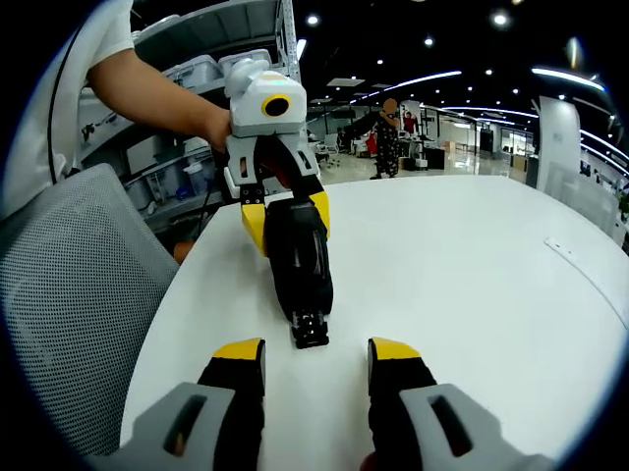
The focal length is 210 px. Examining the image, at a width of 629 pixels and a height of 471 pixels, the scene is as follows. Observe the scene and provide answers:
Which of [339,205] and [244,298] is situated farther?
[339,205]

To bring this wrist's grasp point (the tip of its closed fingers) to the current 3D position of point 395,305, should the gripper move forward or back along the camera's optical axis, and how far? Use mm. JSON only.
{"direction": "forward", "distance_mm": 38}

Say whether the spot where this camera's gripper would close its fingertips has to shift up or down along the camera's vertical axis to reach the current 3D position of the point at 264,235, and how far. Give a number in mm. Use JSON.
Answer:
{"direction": "up", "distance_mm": 69}

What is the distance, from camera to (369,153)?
187.45 inches

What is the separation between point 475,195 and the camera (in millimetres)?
393

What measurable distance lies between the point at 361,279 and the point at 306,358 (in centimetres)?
9.8

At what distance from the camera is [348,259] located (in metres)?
0.232

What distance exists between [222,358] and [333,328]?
9.3cm

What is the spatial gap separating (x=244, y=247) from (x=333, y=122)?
6.131 m

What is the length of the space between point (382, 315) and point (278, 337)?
0.085 m

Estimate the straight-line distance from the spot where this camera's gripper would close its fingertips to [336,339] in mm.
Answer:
23

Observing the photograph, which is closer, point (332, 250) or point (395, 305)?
point (395, 305)

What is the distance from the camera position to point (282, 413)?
9.4 centimetres

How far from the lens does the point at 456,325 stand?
132 millimetres

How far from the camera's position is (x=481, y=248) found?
214mm

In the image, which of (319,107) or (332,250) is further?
(319,107)

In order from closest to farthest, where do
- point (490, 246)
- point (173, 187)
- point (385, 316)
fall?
point (385, 316)
point (490, 246)
point (173, 187)

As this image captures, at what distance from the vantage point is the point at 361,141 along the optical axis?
4826mm

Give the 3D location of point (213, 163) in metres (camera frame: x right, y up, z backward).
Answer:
(-0.565, 0.429, -0.960)

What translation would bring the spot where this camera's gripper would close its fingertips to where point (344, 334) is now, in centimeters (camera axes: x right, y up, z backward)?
(1.5, -0.8, -2.1)

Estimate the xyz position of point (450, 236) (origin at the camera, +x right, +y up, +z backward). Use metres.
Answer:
(0.183, 0.008, -0.248)

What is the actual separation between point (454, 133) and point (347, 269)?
6.636 m

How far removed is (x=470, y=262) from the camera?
0.195m

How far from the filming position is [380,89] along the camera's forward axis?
454.6 centimetres

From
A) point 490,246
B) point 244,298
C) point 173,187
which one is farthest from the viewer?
point 173,187

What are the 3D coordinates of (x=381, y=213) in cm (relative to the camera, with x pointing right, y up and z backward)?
(10.6, 5.0, -33.7)

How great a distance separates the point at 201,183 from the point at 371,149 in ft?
15.018
